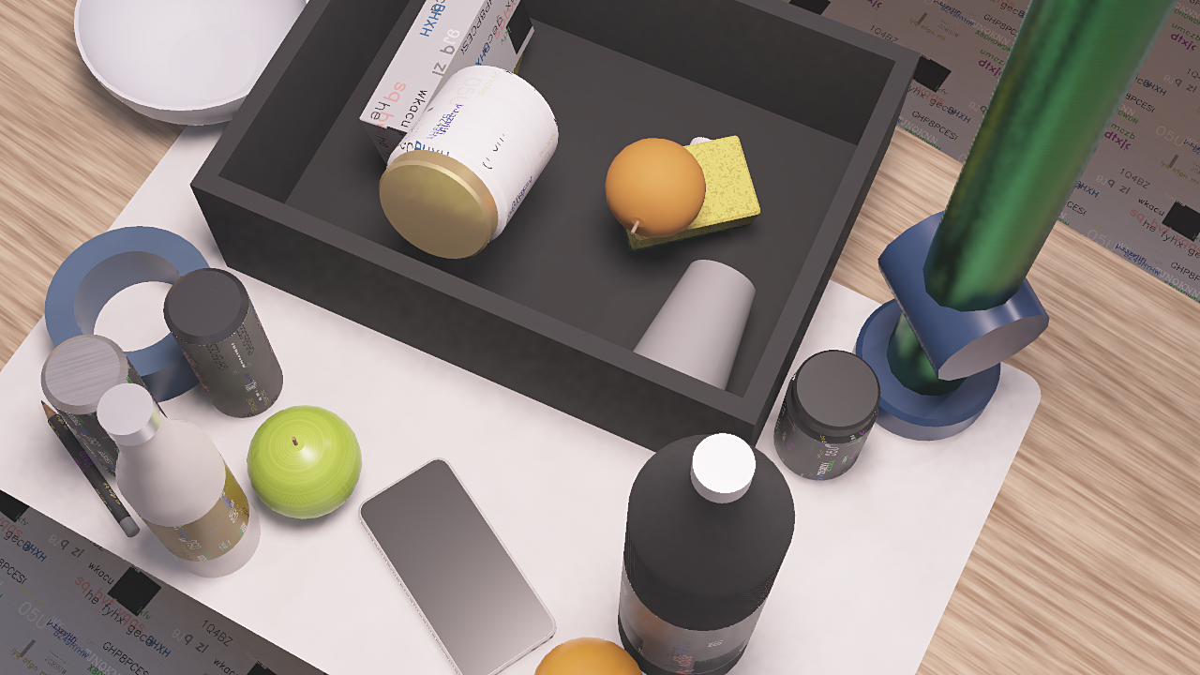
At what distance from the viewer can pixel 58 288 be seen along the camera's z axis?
107.6 centimetres

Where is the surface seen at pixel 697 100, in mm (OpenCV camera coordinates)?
(75, -180, 1196)

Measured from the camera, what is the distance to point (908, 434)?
3.539ft

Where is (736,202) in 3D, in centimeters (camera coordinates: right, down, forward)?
(9.6, -9.5, 110.6)

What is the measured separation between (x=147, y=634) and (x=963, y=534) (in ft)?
3.598

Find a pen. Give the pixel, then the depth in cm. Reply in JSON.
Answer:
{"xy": [91, 472], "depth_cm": 106.3}

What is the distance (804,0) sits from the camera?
2188 millimetres

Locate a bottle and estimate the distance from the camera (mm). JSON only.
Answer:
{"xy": [701, 553], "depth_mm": 788}

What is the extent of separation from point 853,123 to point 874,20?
1.074 metres

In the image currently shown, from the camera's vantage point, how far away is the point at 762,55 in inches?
44.69

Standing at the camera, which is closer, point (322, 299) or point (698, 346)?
point (698, 346)

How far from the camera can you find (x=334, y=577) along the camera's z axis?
1.045 meters

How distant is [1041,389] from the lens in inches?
43.61

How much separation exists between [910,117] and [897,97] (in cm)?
108.2

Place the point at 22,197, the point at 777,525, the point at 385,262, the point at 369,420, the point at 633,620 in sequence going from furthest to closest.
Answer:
the point at 22,197, the point at 369,420, the point at 385,262, the point at 633,620, the point at 777,525

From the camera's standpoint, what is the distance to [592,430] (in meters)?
1.089

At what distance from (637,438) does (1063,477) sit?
0.966 feet

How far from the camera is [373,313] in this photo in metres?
1.088

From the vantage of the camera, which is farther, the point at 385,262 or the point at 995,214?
the point at 385,262
